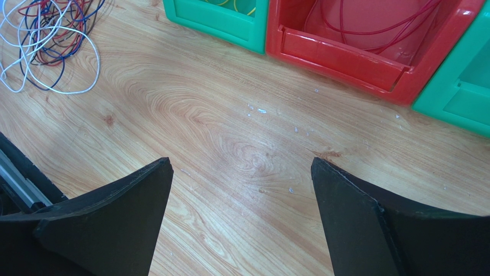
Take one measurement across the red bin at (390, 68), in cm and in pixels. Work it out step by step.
Real size ≈ 12.4 cm
Edges: (266, 52), (448, 52)
Size in pixels = 448 − 266 = 182 px
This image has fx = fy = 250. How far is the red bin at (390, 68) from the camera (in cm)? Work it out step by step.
Distance = focal length × real size / size in pixels = 250 × 12.4 / 182 = 17.0 cm
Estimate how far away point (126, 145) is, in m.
0.294
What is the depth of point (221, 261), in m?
0.235
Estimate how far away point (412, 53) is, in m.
0.200
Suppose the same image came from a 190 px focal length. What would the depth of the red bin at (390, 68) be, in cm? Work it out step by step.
Distance = focal length × real size / size in pixels = 190 × 12.4 / 182 = 12.9 cm
